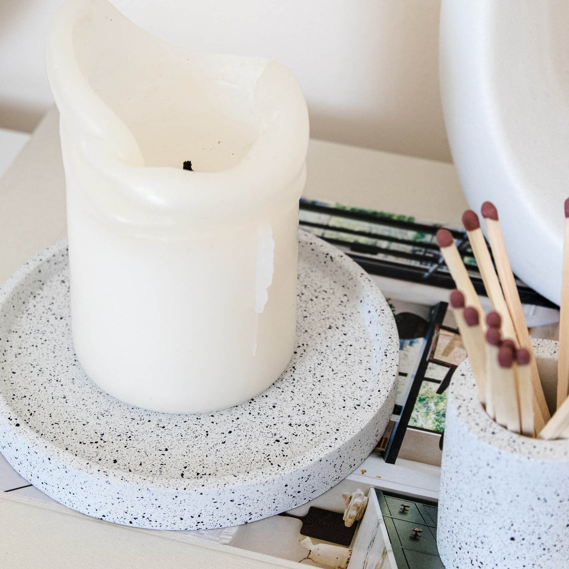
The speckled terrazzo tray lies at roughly 41 centimetres from the camera.
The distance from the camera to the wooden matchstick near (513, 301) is 38 centimetres.
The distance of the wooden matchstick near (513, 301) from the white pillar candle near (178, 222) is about 9 centimetres.
